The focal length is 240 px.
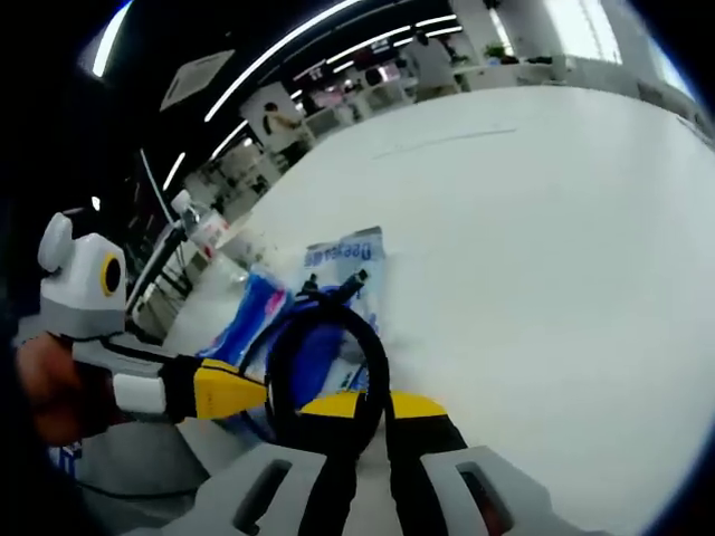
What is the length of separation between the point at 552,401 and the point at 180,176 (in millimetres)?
6053

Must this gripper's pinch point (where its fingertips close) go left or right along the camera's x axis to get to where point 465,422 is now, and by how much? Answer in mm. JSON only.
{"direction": "right", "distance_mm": 43}

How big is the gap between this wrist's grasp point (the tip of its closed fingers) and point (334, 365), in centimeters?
5.4

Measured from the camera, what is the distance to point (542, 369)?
0.335 ft

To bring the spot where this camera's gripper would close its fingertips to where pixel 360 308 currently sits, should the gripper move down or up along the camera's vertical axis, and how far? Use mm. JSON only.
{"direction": "up", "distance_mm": 31}

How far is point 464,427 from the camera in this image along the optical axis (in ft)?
0.345

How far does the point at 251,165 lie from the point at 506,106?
13.606 ft

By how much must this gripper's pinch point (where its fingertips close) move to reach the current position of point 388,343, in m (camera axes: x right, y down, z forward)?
(0.003, -0.009, 0.037)

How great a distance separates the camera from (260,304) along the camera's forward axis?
0.768 feet

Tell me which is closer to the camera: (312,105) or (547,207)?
(547,207)

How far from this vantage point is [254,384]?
121mm

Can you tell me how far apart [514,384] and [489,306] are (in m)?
0.057

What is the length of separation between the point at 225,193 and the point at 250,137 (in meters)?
1.306

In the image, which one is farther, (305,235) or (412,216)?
(305,235)

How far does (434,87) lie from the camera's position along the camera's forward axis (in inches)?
75.90

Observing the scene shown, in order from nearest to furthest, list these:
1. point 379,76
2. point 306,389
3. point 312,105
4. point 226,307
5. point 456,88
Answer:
point 306,389 → point 226,307 → point 379,76 → point 456,88 → point 312,105

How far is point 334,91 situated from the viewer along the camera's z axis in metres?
2.489

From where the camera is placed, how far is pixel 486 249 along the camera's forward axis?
0.176m

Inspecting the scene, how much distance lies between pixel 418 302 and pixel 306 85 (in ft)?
11.849

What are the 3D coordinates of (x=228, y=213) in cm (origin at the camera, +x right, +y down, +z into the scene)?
(-276.9, -128.1, 395.9)

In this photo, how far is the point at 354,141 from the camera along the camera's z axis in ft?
2.146

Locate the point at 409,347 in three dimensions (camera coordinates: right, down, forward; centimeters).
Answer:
(2.8, 4.7, 15.5)

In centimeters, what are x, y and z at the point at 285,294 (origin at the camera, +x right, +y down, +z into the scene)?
(-8.1, 1.5, 22.2)

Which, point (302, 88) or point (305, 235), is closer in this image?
point (305, 235)

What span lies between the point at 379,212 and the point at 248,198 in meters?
4.595

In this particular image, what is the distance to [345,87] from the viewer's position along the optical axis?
2471 millimetres

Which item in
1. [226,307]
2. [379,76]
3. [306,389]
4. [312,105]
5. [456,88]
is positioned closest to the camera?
[306,389]
